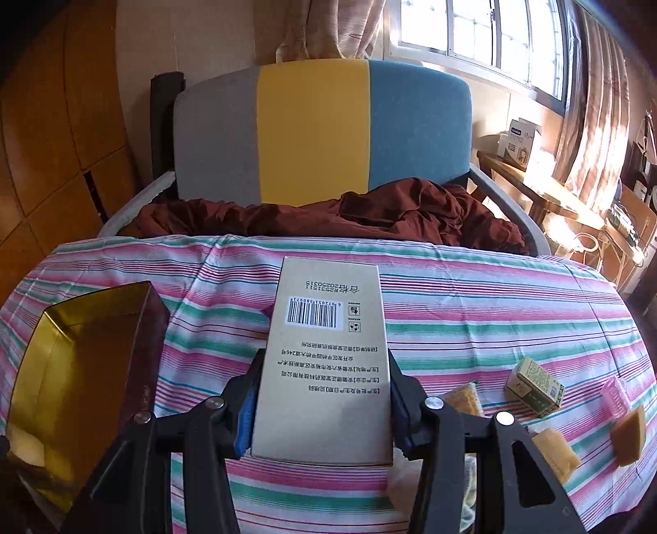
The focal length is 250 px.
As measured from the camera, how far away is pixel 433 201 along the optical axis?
498 mm

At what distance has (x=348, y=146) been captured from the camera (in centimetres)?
73.2

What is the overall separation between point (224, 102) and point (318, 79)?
0.341 metres

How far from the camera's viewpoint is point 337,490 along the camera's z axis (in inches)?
5.95

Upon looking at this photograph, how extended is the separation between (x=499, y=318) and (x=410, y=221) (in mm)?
260

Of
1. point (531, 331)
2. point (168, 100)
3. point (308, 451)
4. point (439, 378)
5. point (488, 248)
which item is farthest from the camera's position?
point (168, 100)

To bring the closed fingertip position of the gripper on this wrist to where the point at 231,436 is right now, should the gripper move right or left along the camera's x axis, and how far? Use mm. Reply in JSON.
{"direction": "left", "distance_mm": 29}

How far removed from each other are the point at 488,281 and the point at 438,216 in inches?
9.88

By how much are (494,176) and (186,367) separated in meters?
1.328

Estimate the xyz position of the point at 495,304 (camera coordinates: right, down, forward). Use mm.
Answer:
(233, 25, 284)

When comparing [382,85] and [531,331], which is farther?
[382,85]

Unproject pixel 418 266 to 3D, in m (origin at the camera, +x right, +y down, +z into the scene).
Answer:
(0.135, -0.029, 0.337)

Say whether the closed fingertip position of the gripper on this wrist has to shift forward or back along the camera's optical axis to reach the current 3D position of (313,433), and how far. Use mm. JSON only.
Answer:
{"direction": "back", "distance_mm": 55}

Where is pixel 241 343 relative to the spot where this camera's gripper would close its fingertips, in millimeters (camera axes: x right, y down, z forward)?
(-86, 23, 122)

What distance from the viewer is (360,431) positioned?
7.7 centimetres

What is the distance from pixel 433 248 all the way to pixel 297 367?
13.59 inches

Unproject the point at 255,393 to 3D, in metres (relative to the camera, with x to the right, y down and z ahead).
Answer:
(-0.025, 0.039, 0.085)

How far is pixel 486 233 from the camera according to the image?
0.480 m

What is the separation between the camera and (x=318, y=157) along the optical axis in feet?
2.495

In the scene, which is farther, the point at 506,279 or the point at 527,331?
the point at 506,279

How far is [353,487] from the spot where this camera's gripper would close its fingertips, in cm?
12.7

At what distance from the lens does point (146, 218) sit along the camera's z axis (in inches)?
18.09

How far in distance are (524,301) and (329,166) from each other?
2.309 feet

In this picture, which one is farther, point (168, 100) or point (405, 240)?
point (168, 100)

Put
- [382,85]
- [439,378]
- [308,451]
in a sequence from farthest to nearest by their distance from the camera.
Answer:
[382,85] → [439,378] → [308,451]

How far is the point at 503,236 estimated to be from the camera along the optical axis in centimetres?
45.9

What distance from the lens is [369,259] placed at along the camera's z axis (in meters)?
0.346
